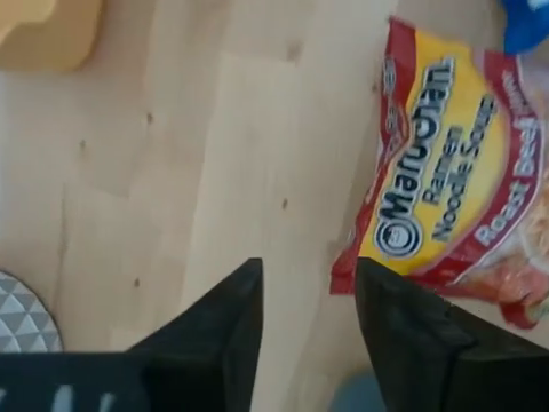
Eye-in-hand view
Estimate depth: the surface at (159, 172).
237 millimetres or so.
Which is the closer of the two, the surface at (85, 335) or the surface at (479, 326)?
The surface at (479, 326), by the look of it.
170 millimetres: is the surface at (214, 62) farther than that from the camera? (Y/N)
Y
